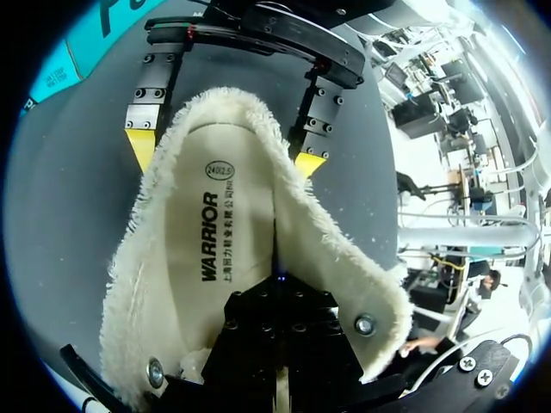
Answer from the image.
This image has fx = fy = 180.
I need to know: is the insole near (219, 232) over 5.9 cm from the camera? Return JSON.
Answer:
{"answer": true}
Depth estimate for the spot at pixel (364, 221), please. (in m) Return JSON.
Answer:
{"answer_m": 0.188}
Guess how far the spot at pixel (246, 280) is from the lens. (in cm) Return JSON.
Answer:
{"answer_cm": 10.1}
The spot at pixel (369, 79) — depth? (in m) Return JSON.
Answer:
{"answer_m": 0.244}
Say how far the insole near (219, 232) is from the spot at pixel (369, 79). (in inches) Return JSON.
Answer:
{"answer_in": 14.1}
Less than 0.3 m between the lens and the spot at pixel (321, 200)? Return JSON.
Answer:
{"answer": true}
